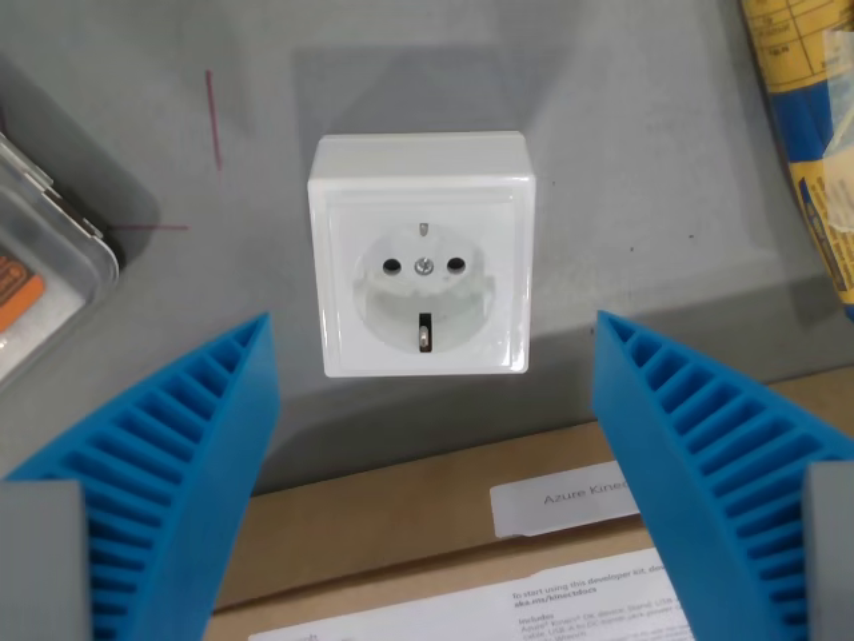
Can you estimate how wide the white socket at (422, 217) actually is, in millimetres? 59 mm
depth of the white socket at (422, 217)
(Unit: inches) 8.5 in
